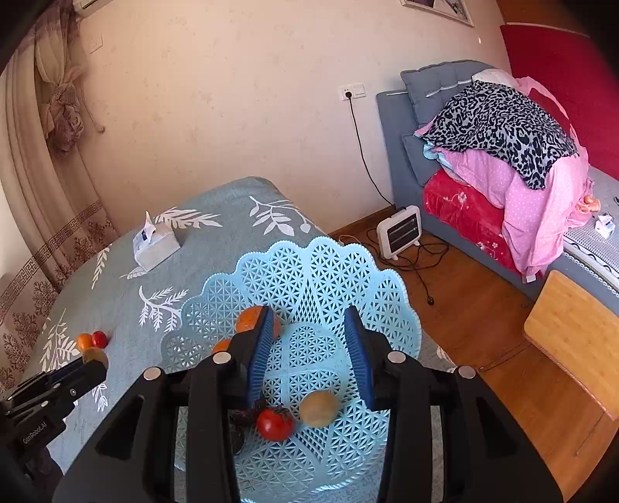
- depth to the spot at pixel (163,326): 10.7 inches.
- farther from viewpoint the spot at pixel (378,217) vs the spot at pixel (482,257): The spot at pixel (378,217).
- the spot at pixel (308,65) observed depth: 39.8 inches.
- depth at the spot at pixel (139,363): 8.9 inches.
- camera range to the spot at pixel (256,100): 40.5 inches.
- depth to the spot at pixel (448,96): 41.6 inches.
